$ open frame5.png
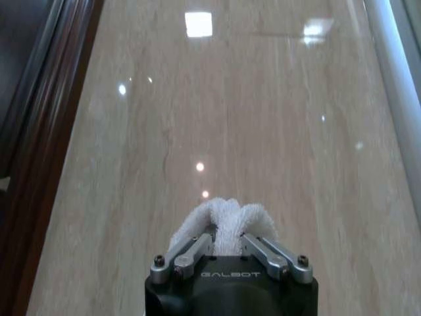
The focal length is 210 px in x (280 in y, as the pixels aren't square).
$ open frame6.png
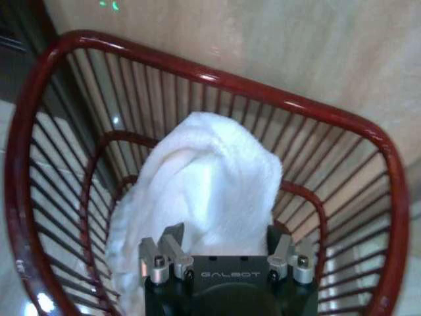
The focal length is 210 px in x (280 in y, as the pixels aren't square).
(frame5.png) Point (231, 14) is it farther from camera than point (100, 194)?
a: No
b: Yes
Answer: b
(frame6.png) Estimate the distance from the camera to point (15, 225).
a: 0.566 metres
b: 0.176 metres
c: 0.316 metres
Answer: b
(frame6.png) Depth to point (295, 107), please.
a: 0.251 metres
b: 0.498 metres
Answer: a
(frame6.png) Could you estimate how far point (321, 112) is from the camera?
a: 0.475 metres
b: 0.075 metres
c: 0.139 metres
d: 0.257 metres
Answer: d
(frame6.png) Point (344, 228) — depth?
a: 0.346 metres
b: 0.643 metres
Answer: a
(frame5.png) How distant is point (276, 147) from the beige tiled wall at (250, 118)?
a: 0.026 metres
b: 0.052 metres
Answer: b
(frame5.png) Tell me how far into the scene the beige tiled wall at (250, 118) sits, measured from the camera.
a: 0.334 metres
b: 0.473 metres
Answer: a
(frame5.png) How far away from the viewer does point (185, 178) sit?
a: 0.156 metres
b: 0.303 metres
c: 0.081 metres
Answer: b
